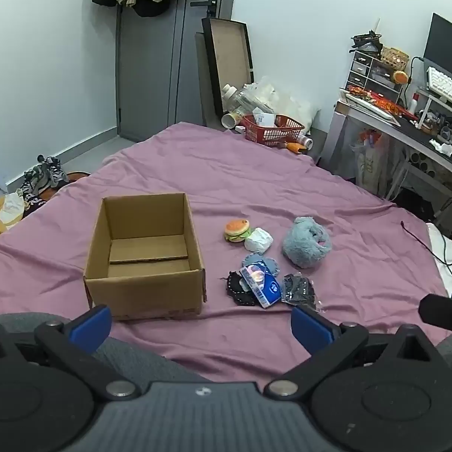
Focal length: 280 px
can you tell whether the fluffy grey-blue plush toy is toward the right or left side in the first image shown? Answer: right
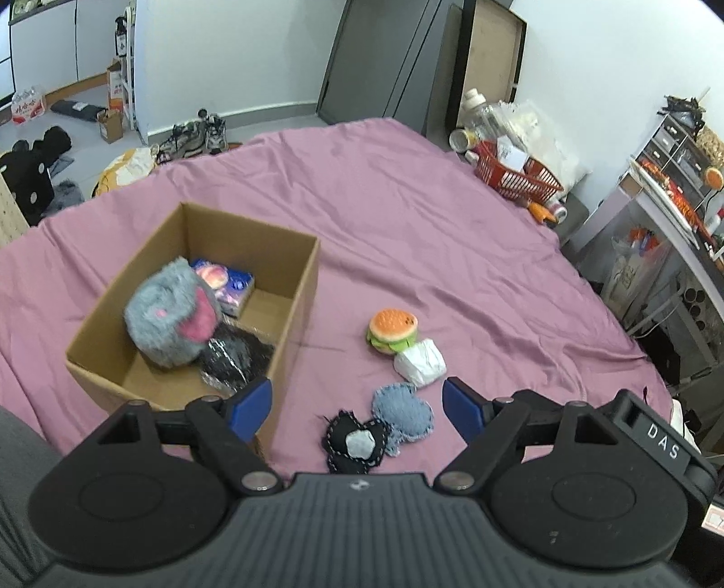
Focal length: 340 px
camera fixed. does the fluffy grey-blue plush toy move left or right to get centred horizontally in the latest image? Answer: right
